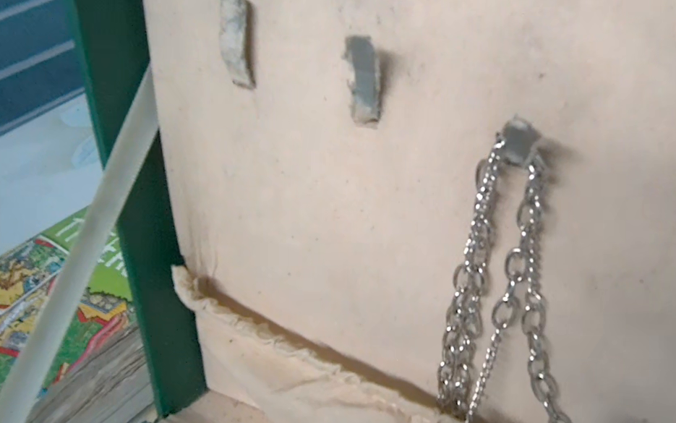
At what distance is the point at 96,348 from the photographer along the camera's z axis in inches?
10.20

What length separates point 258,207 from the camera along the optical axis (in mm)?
151

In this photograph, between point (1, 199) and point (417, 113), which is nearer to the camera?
point (417, 113)

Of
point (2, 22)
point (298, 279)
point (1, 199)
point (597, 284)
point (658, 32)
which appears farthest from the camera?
point (2, 22)

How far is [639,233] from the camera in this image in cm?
8.6

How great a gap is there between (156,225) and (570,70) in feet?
0.45

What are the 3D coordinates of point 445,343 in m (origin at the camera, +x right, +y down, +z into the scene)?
(0.028, 0.032, 0.123)

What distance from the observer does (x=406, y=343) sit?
13.5cm

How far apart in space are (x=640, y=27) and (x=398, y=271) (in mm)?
79

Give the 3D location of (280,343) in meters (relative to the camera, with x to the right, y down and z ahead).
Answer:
(-0.016, 0.038, 0.162)

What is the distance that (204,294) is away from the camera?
178 mm

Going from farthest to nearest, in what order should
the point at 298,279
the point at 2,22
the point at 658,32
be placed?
the point at 2,22, the point at 298,279, the point at 658,32

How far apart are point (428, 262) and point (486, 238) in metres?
0.02

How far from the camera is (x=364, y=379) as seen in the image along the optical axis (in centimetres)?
14.6

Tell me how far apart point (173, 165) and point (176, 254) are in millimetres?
31

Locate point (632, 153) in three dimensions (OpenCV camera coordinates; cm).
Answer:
(5.6, -1.0, 8.1)

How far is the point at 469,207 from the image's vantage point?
0.11 metres

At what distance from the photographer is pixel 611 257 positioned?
0.297ft

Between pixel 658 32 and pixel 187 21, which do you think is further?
pixel 187 21

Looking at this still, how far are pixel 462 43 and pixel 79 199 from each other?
34.9 cm

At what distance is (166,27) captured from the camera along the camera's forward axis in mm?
145

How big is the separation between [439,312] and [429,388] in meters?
0.02

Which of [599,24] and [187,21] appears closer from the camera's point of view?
[599,24]
